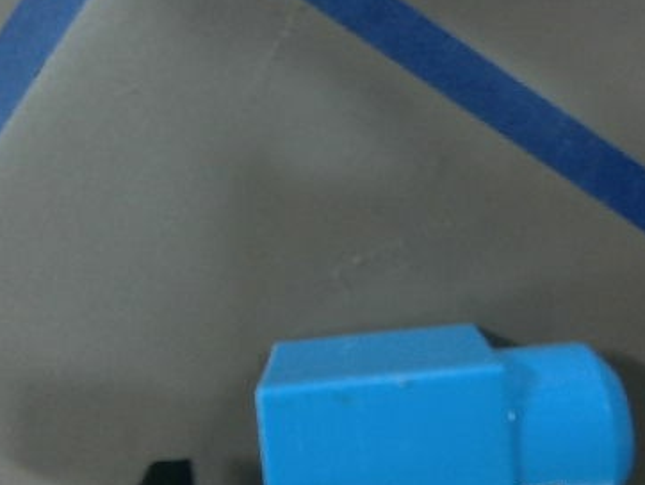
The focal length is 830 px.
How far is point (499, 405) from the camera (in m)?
0.121
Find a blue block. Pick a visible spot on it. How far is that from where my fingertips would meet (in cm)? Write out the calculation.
Where the fingertips would meet: at (439, 480), depth: about 16.0 cm
Blue block: at (412, 443), depth: about 12.1 cm
Forward = object depth - fingertip depth = 12.1 - 16.0 = -3.9 cm
Right of the fingertips: about -0.7 cm
Down from the fingertips: about -1.9 cm
Total distance = sqrt(forward^2 + right^2 + down^2) = sqrt((-3.9)^2 + (-0.7)^2 + (-1.9)^2) = 4.4 cm
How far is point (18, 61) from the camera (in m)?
0.149
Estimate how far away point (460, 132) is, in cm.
15.2
